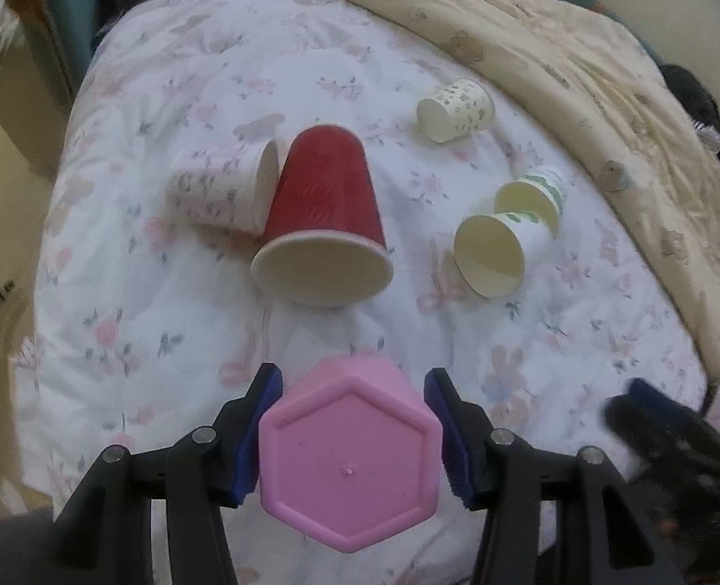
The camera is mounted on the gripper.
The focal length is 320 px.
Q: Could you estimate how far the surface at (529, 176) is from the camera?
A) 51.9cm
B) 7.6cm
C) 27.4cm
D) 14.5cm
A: C
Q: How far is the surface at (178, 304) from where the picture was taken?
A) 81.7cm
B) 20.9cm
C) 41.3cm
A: B
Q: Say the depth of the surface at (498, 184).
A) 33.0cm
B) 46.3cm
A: A
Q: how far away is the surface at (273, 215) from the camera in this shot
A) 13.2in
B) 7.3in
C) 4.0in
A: B
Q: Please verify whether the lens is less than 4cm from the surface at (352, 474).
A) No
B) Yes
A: A
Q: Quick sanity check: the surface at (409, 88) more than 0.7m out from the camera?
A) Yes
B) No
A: B
